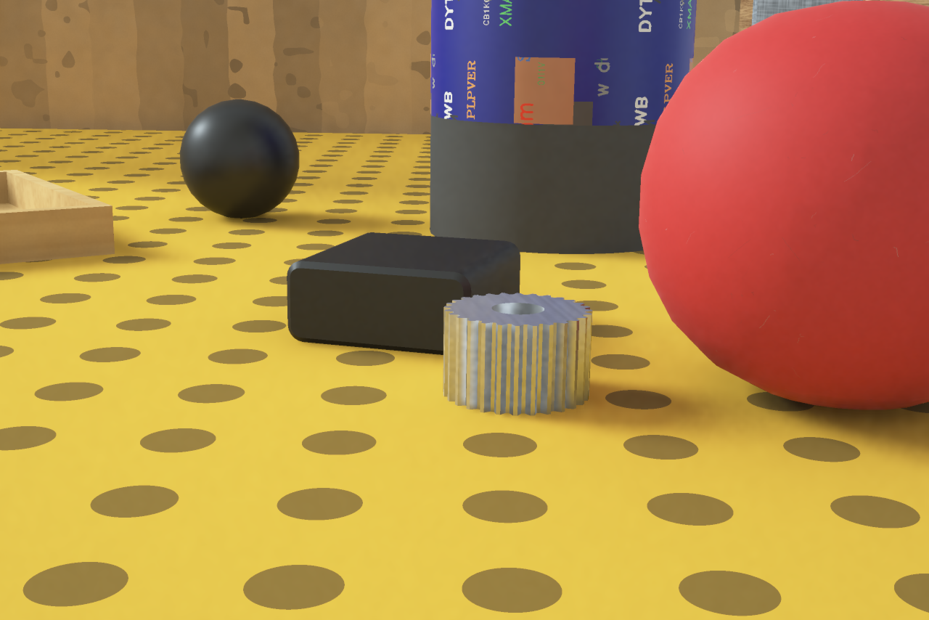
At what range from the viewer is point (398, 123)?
822mm

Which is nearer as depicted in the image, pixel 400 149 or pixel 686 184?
pixel 686 184

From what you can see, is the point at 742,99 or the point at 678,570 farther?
the point at 742,99

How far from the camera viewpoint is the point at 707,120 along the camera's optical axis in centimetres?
20.2

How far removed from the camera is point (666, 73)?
377 millimetres

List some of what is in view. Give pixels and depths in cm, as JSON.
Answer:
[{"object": "ball", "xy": [239, 158], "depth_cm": 41.5}, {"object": "plug", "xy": [393, 288], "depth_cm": 25.4}]

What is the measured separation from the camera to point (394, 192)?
1.697ft

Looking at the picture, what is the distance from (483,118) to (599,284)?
0.08 m

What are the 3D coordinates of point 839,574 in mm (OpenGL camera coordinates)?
(48, -34, -153)

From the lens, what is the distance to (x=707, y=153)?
7.90 inches

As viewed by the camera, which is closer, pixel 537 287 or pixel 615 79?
pixel 537 287

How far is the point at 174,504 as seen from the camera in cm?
17.3

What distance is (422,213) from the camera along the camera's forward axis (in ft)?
1.51

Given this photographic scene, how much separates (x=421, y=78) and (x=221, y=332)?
56.7cm

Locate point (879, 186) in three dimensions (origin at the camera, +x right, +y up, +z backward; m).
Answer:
(0.064, 0.019, -0.184)

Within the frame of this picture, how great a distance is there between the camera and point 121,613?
140 mm

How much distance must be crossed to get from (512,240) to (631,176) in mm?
42

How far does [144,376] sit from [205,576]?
0.09 meters
